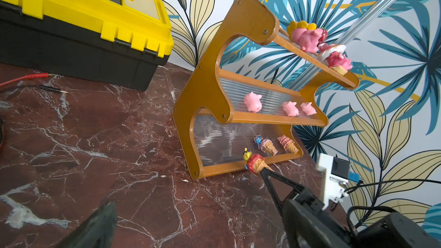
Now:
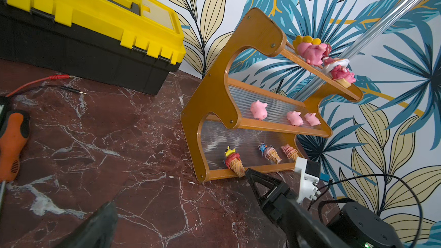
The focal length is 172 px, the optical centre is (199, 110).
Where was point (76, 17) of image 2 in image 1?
[48, 8]
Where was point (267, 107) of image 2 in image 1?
[261, 99]
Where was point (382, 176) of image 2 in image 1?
[378, 162]
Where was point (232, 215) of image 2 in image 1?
[228, 211]
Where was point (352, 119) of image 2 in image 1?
[348, 106]
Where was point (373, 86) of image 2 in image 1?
[369, 72]
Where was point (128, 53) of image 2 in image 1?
[111, 47]
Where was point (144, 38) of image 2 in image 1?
[127, 29]
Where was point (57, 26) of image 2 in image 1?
[27, 19]
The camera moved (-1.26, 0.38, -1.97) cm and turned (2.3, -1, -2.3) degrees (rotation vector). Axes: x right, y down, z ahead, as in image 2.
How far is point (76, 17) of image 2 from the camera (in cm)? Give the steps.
Match in image 1: (48, 8)
Lens distortion: small, but non-square pixels can throw off triangulation
Depth ≈ 29.3 cm
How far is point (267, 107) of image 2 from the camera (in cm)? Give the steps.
Match in image 1: (261, 99)
Lens distortion: small
Without the rotation = (261, 99) rotated by (-2.3, 1, 2.3) degrees = (265, 108)
Shift in x = 265 − 267 = -2 px, too small to triangulate
Depth ≈ 47.1 cm
